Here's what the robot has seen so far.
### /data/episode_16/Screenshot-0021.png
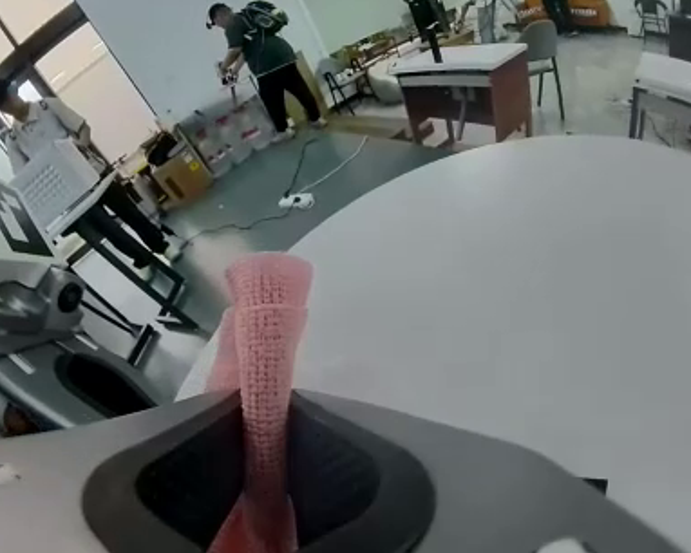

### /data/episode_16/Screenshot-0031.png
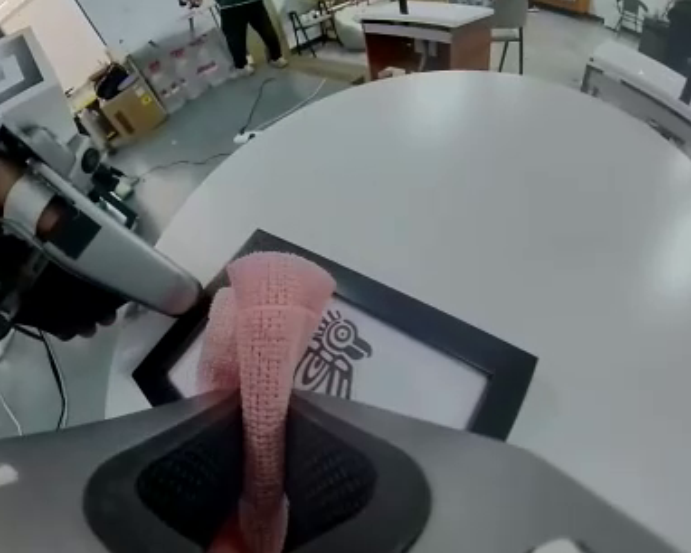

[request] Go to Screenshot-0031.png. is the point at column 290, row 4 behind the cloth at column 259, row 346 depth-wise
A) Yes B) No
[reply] A)
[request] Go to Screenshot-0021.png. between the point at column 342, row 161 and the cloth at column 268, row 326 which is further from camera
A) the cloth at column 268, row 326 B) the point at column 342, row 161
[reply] B)
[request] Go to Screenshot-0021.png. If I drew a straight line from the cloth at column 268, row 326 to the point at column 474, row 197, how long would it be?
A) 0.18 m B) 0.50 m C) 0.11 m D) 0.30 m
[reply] A)
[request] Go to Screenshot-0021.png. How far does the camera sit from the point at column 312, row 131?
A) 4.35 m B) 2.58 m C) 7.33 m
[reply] B)
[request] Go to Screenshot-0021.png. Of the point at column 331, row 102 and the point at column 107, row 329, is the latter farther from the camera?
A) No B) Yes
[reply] A)
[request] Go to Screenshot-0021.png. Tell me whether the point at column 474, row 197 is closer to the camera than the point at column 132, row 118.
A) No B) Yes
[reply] B)
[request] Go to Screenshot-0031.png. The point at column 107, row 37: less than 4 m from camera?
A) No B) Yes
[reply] B)
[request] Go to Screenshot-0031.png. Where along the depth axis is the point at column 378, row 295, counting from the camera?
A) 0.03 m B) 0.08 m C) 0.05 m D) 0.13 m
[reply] D)
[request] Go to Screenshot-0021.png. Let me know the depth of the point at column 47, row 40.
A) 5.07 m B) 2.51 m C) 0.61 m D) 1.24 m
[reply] D)
